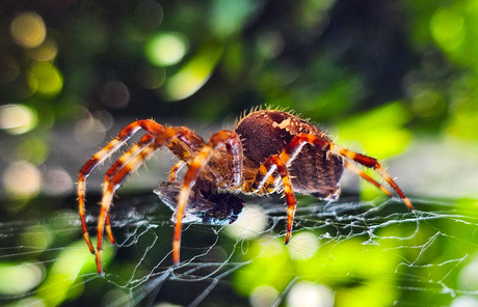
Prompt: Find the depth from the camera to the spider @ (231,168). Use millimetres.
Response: 71

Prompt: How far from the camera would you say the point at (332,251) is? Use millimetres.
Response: 59

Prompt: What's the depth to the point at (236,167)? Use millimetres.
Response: 69

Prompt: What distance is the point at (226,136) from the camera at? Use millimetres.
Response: 64

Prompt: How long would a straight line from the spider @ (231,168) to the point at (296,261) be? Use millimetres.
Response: 15

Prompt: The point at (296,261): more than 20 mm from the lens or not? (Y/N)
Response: Y

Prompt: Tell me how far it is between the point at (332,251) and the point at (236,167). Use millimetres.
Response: 15

